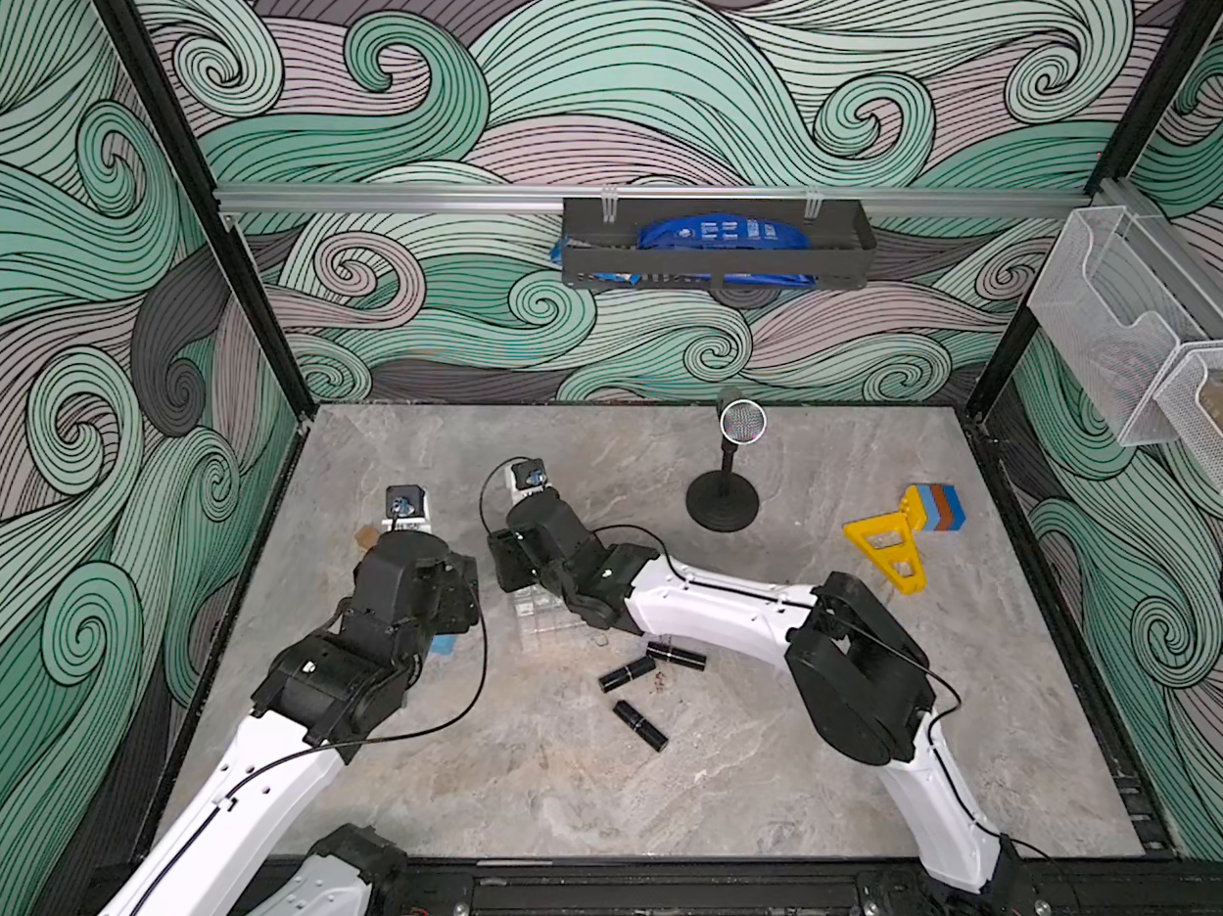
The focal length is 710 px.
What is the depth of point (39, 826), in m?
0.70
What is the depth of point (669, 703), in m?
0.90
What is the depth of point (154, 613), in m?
0.87
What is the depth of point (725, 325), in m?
1.17
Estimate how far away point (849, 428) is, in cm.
121.1
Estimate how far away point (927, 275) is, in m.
1.09
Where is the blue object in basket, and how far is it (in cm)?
(690, 233), 94.4 cm
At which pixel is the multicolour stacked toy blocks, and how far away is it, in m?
(942, 508), 1.061 m
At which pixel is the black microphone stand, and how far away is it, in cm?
(723, 500), 109.2 cm
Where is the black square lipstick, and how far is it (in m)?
(658, 741), 0.853 m
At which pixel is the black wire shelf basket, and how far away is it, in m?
(610, 244), 0.946 m
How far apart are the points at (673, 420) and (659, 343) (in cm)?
13.3
